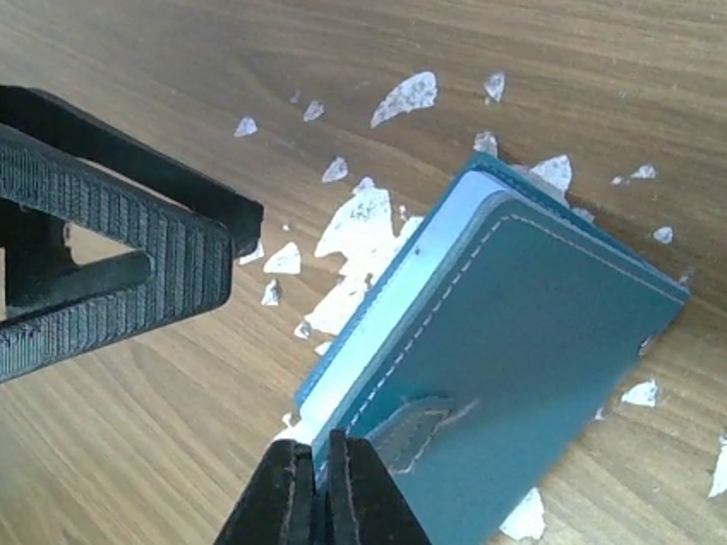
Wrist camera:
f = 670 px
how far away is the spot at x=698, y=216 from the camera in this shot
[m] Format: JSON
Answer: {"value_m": 0.178}
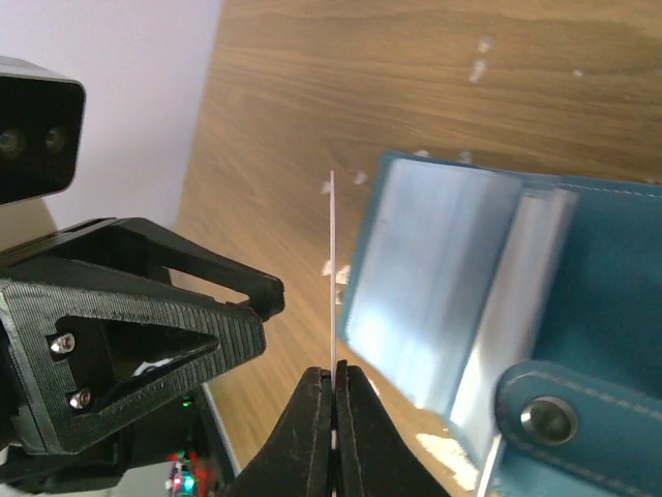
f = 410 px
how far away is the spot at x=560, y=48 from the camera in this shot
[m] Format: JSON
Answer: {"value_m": 0.144}
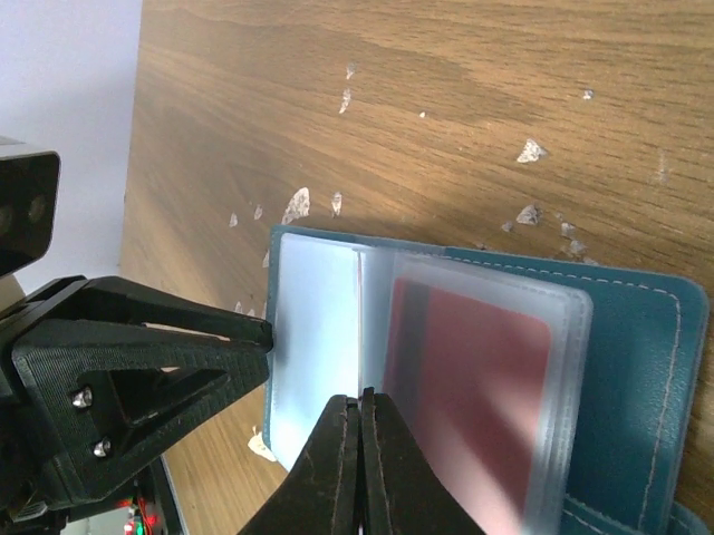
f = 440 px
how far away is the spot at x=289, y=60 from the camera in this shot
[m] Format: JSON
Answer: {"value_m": 0.201}
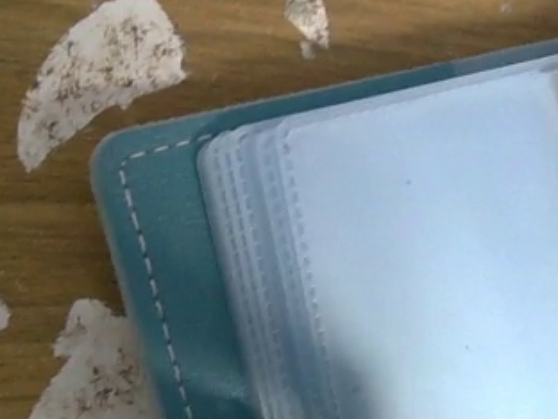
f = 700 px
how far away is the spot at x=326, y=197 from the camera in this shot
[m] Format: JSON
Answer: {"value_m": 0.094}
